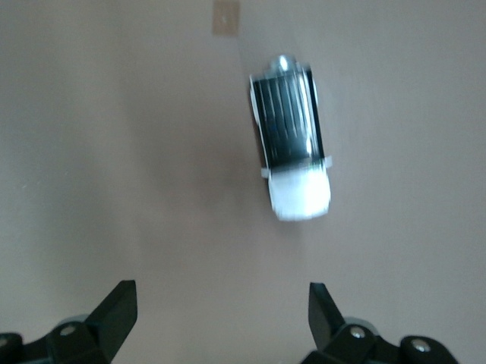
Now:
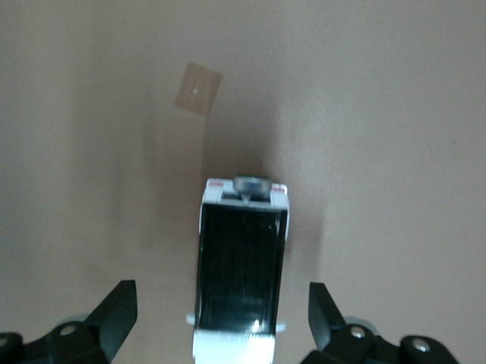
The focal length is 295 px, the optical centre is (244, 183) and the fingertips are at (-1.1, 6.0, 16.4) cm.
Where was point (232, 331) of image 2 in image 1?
[293, 161]
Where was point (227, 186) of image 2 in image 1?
[265, 72]
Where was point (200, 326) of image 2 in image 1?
[272, 164]
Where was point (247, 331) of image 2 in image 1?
[304, 155]
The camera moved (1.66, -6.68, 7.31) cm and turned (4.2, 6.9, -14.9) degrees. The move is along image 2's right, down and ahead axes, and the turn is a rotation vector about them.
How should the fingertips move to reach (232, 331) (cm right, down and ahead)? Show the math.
In image 1: (293, 161)
Lens distortion: small
Without the rotation = (293, 161) rotated by (-4.2, -6.9, 14.9) degrees = (259, 191)
Parallax in y = 191 − 331 = -140 px
Pixels from centre = 191 − 183 = 8 px
Depth = (focal length × move down − pixels from centre × move ahead) / parallax = (295 × (-6.68) − 8 × 7.31) / (-140) = (-1970.6 − 58.48) / (-140) = -2029.08 / (-140) = 14.5 cm
Right of the camera = (x − centre x) × depth / focal length = (232 − 244) × 14.5 / 295 = -0.6 cm
Down from the camera = (y − centre y) × depth / focal length = (331 − 183) × 14.5 / 295 = 7.3 cm
From the fingertips = (right, down, depth) − fingertips = (-0.6, 7.3, 14.5) − (-1.1, 6.0, 16.4) = (0.5, 1.3, -1.9) cm
If I closed now, would that point be between the fingertips? maybe
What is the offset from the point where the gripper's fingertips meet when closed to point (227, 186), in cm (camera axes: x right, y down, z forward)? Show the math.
In image 1: (265, 72)
Lens distortion: small
Without the rotation = (265, 72) rotated by (-4.2, -6.9, 14.9) degrees = (254, 101)
Parallax in y = 101 − 186 = -85 px
Pixels from centre = 101 − 183 = -82 px
Depth = (focal length × move down − pixels from centre × move ahead) / parallax = (295 × (-6.68) − (-82) × 7.31) / (-85) = (-1970.6 − (-599.42)) / (-85) = -1371.18 / (-85) = 16.1 cm
Right of the camera = (x − centre x) × depth / focal length = (227 − 244) × 16.1 / 295 = -0.9 cm
Down from the camera = (y − centre y) × depth / focal length = (186 − 183) × 16.1 / 295 = 0.2 cm
From the fingertips = (right, down, depth) − fingertips = (-0.9, 0.2, 16.1) − (-1.1, 6.0, 16.4) = (0.2, -5.8, -0.3) cm
If I closed now, would that point be between the fingertips? no
